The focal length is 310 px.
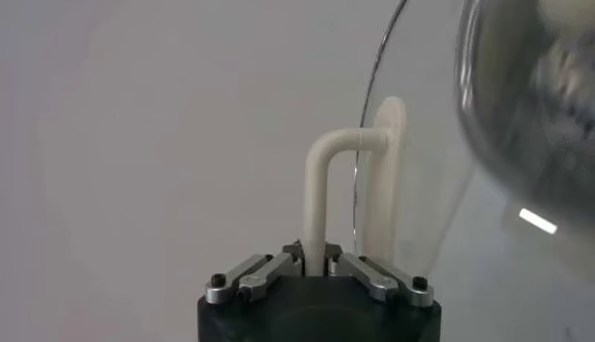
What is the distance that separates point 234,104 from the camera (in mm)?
510

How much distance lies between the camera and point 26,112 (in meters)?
0.53

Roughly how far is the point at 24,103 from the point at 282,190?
469 mm

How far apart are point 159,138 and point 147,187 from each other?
0.311ft

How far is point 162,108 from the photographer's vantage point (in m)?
0.52

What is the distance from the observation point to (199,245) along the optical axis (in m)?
0.58

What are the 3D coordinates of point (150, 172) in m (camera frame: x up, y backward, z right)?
(0.000, -0.537, -0.263)

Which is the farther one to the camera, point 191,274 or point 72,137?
point 191,274

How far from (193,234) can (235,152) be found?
0.18m

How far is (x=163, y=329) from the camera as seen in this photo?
0.63 meters

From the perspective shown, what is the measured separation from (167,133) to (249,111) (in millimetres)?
146

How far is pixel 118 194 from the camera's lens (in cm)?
55.1

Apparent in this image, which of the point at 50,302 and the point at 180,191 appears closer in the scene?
the point at 180,191

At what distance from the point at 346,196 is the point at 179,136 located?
1.013 ft

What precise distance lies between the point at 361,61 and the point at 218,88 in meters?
0.24

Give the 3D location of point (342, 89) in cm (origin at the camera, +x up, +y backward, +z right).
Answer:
(13.6, -50.3, 7.1)

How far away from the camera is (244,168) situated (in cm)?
53.5

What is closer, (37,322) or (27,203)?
(27,203)

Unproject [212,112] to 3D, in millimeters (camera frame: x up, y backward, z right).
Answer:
(100, -513, -146)

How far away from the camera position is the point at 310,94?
1.655 ft

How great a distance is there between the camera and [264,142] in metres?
0.52
